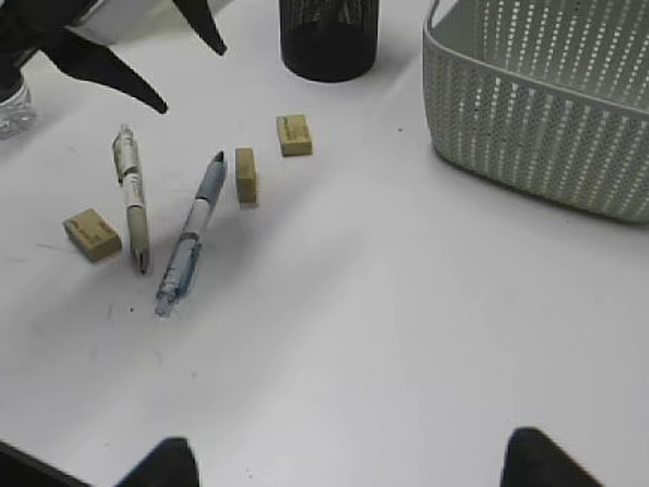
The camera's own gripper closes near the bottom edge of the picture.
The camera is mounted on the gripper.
<question>Check the distance from my fingertips to the pen located at x=180, y=273. No need to be exact.</question>
<answer>roughly 14 inches</answer>
<question>How far to the left or right of where the gripper is pointing is the basket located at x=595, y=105? No need to be exact.</question>
<answer>right by 6 inches</answer>
<question>How far forward until the jaws are level with the basket? No need to be exact.</question>
<answer>roughly 13 inches</answer>
<question>Say how far the tool tip is from the yellow eraser located at x=293, y=126. No need to be exact.</question>
<answer>roughly 17 inches</answer>
<question>Is the small olive-tan eraser located at x=246, y=176 sitting left or right of the fingertips?</question>
<answer>left</answer>
